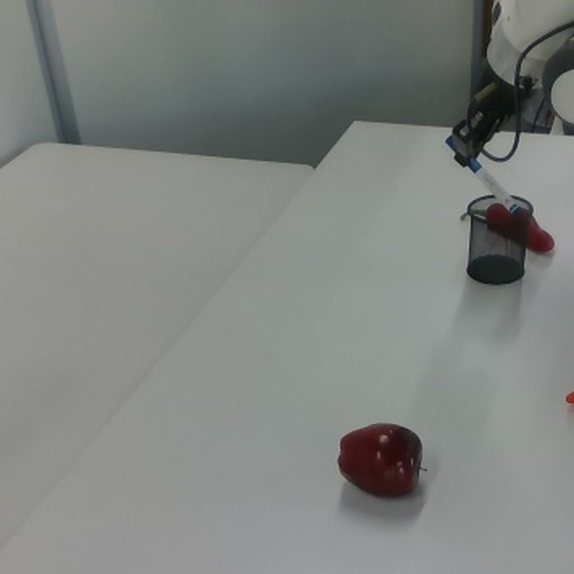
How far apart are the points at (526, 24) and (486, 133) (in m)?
0.19
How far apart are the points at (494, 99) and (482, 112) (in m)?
0.03
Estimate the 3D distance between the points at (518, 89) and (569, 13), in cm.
13.2
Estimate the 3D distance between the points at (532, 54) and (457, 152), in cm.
22.0
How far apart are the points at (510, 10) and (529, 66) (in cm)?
6.8
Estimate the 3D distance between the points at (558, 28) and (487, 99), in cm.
14.4
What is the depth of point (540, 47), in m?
1.14
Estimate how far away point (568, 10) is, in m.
1.09
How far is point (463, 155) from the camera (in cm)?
134.3
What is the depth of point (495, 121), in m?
1.27
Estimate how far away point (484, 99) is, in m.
1.24
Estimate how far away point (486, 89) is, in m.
1.23
